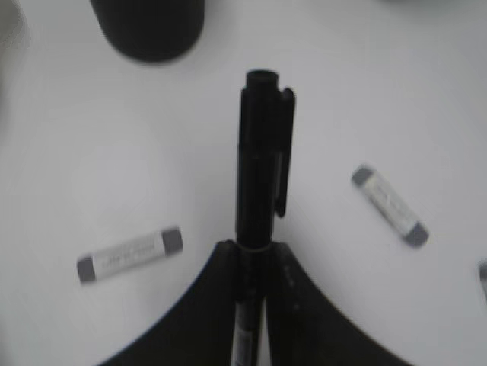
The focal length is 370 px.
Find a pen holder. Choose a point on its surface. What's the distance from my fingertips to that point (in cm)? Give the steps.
Where the fingertips would meet: at (252, 280), depth ≈ 12.0 cm
Pen holder: at (151, 30), depth ≈ 22.4 cm
Ahead = object depth − fingertip depth = 22.4 − 12.0 = 10.4 cm
Right of the fingertips ≈ -5.8 cm
Down from the fingertips ≈ -11.8 cm
Total distance = √(ahead² + right² + down²) = √(10.4² + (-5.8)² + (-11.8)²) = 16.8 cm
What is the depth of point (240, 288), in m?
0.115
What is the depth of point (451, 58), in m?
0.312
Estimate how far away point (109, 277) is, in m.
0.241
